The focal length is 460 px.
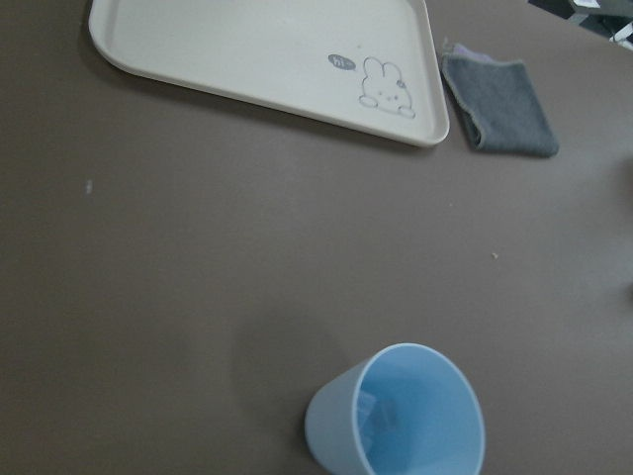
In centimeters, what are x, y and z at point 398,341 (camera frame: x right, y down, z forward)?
(5.9, 7.4, 33.4)

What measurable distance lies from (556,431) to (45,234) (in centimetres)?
39.1

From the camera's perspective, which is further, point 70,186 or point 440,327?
point 440,327

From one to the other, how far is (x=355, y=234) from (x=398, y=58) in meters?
0.208

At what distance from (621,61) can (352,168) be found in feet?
1.809

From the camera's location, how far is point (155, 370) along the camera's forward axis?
26.2cm

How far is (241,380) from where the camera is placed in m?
0.279

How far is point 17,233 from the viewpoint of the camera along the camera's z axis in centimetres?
25.9

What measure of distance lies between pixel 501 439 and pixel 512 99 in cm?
34.8

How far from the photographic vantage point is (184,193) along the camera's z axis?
310 mm

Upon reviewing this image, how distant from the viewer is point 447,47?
0.500 metres

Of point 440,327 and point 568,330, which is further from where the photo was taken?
point 568,330

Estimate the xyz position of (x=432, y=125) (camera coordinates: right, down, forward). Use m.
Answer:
(0.110, -0.109, 0.438)

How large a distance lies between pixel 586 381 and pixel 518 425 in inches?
3.66

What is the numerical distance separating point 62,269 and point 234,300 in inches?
3.96

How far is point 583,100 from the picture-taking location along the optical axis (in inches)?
22.82

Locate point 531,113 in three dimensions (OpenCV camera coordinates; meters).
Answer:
(0.234, -0.139, 0.502)

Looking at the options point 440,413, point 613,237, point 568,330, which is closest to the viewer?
point 440,413

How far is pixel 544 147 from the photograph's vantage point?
486 mm

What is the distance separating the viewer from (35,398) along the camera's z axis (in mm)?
233

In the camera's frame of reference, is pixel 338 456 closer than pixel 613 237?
Yes

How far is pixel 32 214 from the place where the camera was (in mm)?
265

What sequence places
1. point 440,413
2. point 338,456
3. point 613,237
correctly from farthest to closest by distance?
1. point 613,237
2. point 440,413
3. point 338,456
